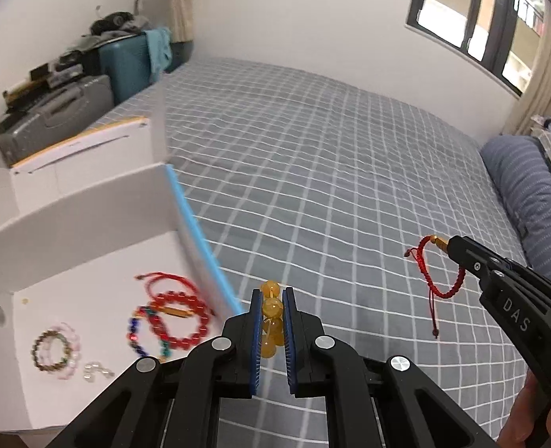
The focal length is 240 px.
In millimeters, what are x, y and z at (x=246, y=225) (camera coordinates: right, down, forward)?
(-45, 2, 374)

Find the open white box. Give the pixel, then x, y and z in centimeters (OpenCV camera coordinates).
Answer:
[76,233], at (-26.0, 0.8, 23.8)

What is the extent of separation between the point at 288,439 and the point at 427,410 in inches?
8.91

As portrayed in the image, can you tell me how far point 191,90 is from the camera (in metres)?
0.788

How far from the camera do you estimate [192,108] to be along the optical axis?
2.233 ft

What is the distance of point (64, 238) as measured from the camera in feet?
0.749

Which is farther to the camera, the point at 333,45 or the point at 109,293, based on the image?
the point at 333,45

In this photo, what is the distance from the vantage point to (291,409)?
0.685ft

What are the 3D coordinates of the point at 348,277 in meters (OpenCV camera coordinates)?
(0.107, 0.077, 0.337)

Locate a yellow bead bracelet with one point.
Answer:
(271, 307)

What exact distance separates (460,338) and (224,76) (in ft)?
3.641

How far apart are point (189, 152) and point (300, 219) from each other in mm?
298

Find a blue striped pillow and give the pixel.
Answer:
(530, 202)

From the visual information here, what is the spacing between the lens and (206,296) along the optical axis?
0.274 metres

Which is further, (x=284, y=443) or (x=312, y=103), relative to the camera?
(x=312, y=103)

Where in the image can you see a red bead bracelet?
(180, 324)

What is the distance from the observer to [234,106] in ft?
2.367

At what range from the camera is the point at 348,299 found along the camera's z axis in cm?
31.1

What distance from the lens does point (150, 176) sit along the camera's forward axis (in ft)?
0.852

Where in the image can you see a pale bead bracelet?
(56, 350)

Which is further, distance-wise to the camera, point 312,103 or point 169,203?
point 312,103

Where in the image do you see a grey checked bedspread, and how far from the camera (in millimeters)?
(313, 186), 478 millimeters

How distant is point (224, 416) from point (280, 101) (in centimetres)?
87.6
